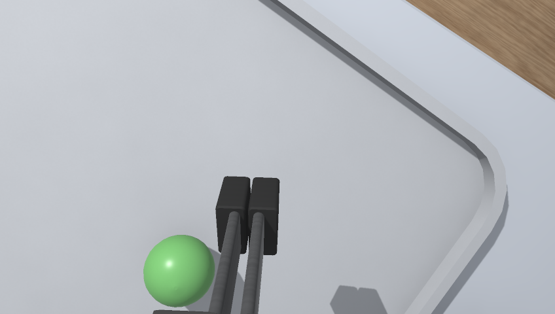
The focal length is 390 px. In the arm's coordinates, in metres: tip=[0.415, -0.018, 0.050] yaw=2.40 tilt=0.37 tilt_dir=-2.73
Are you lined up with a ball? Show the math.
Ball: pixel (179, 271)
Where the gripper would land: (242, 158)
Error right in the picture ≈ -0.029 m
Error up in the picture ≈ -0.044 m
Picture right, in the arm's axes = (cos(yaw), sin(yaw)) = (cos(2.40), sin(2.40)) = (-0.737, 0.675)
Picture up, in the arm's axes = (-sin(yaw), cos(yaw)) = (-0.675, -0.737)
Move = error right × picture right + error up × picture up = -0.029 × (-0.737, 0.675) + (-0.044) × (-0.675, -0.737) = (0.051, 0.013) m
Target = tip + move = (0.415, -0.018) + (0.051, 0.013) = (0.466, -0.005) m
Length of the move = √(0.051² + 0.013²) = 0.053 m
Lined up (within 0.02 m)? 0.053 ≥ 0.02, so no
